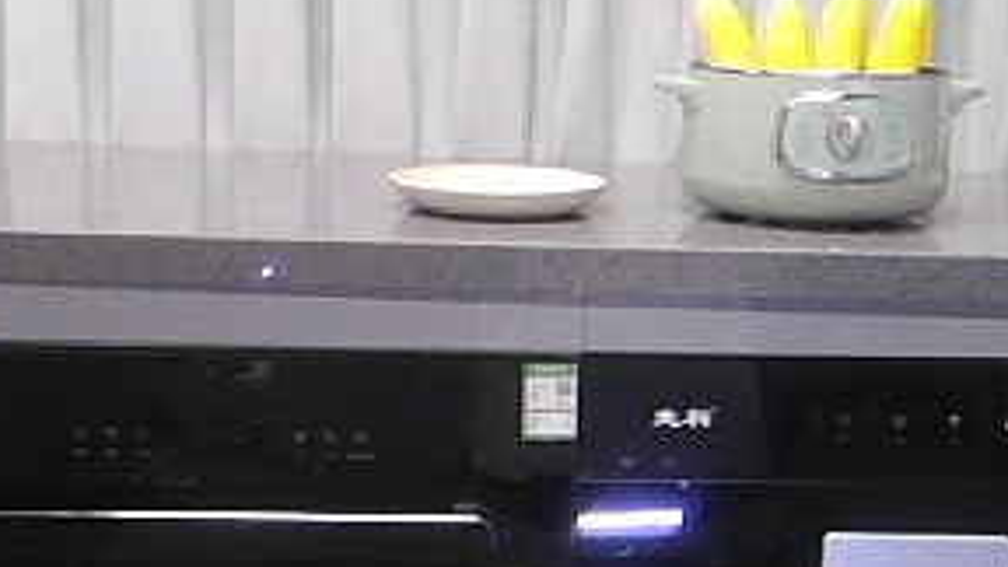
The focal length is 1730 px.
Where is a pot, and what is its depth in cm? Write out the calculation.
Pixel: (817, 148)
Edges: (682, 141), (944, 149)
Apparent size = √((944 - 682)² + (149 - 141)²) = 262 px
True size ≈ 22.9 cm
Depth = focal length × true size / apparent size = 1730 × 22.9 / 262 = 151.2 cm
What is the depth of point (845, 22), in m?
1.632
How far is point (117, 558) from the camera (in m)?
1.409
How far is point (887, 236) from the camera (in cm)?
147.8
